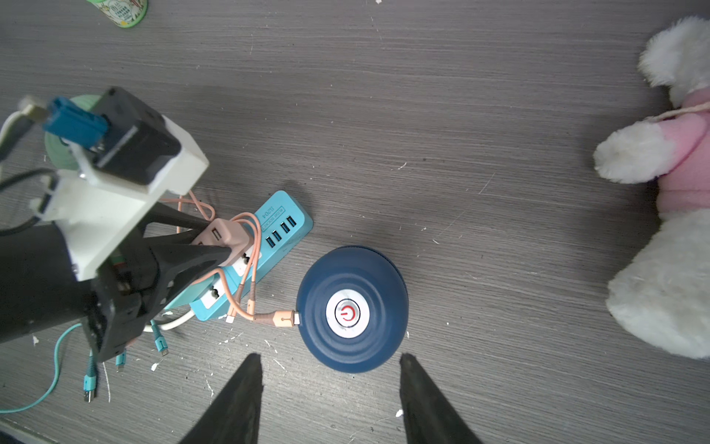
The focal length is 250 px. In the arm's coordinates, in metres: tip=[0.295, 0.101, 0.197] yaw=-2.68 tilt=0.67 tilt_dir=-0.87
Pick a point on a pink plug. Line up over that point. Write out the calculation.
Pink plug: at (282, 320)
Where the gripper would land: (362, 327)
Offset right in the image ≈ -0.056 m
Offset up in the image ≈ 0.001 m
Image right, in the arm's axes = (cos(yaw), sin(yaw)) = (cos(-2.68), sin(-2.68)) = (-0.895, -0.445)
Image up, in the arm's axes = (-sin(yaw), cos(yaw)) = (0.445, -0.895)
Move = offset right * image right + offset up * image up = -0.056 * (-0.895, -0.445) + 0.001 * (0.445, -0.895) = (0.051, 0.024) m
Target = tip + move = (0.295, 0.101) + (0.051, 0.024) = (0.346, 0.125) m
Length of the move = sqrt(0.051^2 + 0.024^2) = 0.056 m
Already lined up (within 0.02 m)? 0.056 >= 0.02, so no
